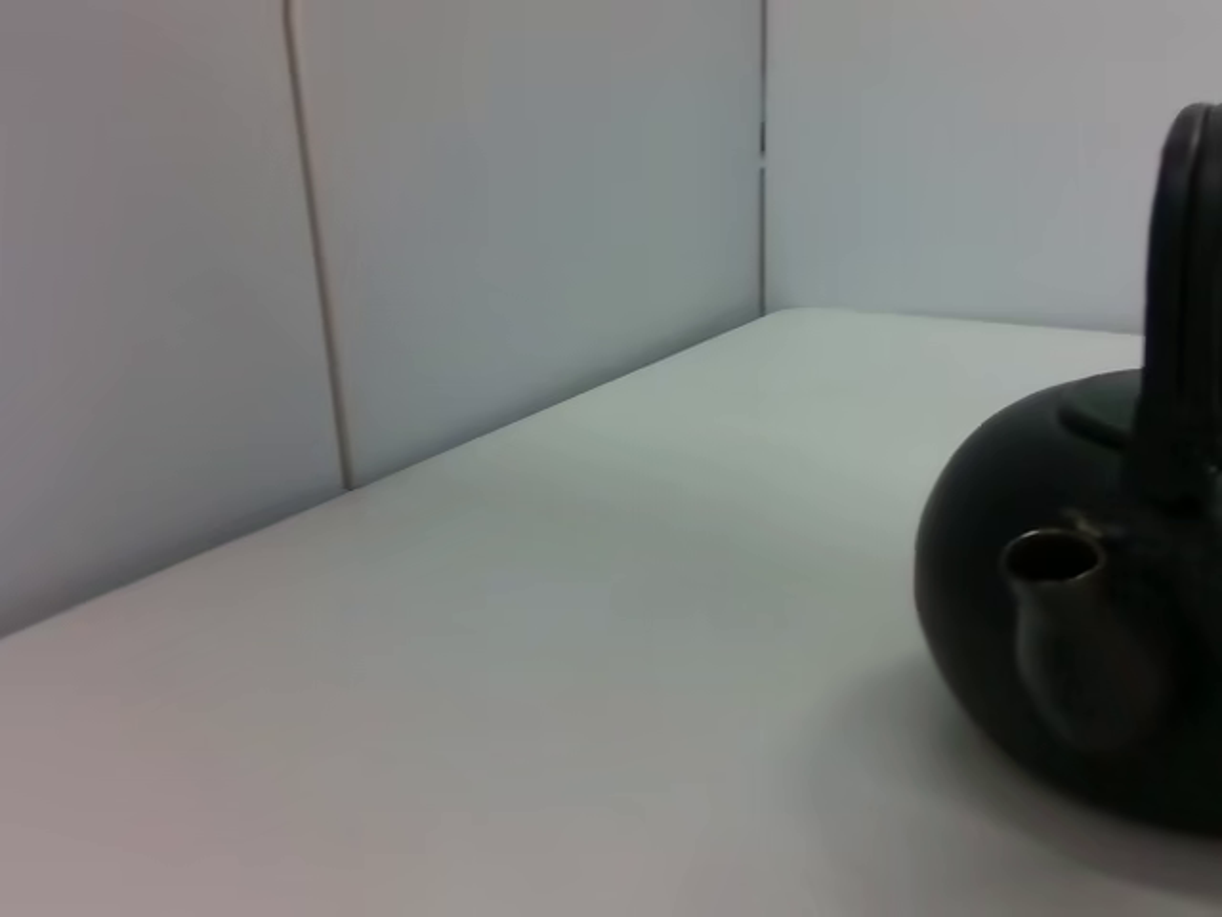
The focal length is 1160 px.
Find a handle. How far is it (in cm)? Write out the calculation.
Position in the image: (1173, 463)
Opposite edges: (1168, 509), (1210, 106)
Apparent size = √((1210 - 1168)² + (509 - 106)²) = 405 px
Actual size ≈ 8.5 cm
Distance = focal length · actual size / apparent size = 1160 · 8.5 / 405 = 24.3 cm
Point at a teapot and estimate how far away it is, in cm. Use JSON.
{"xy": [1051, 621], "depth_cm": 20.6}
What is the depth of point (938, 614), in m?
0.281
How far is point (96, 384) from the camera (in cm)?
40.2
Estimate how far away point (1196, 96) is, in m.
0.656
